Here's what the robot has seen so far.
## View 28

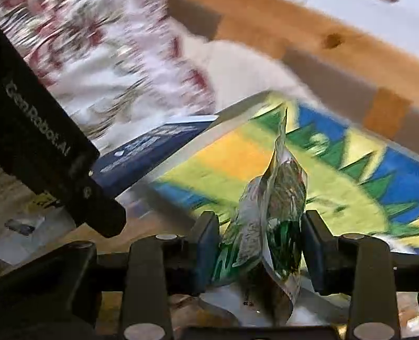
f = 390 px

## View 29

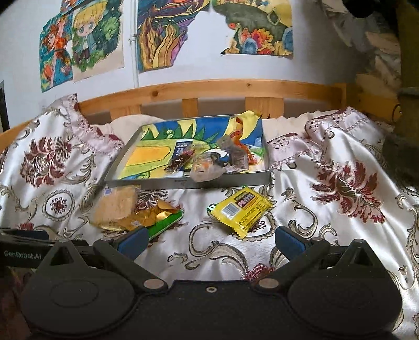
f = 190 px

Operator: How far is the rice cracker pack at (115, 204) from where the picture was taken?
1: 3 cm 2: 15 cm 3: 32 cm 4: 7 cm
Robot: 3
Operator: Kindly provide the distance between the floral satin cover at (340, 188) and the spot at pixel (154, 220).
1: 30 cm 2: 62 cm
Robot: 1
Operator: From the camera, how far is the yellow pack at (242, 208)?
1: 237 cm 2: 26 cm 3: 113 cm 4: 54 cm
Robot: 2
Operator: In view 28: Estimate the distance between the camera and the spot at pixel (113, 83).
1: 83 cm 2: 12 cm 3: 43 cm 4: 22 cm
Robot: 3
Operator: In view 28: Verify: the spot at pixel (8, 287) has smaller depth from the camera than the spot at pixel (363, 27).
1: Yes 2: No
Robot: 1
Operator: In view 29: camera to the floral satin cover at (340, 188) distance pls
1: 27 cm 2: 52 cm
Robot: 1
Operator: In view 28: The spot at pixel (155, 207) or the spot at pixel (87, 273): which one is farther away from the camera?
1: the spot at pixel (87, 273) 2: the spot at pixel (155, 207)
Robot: 2
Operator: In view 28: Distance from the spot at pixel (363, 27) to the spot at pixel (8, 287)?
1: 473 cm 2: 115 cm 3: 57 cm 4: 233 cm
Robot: 3
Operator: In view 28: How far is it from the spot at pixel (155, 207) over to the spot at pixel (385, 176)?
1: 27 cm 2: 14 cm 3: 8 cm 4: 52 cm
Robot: 1
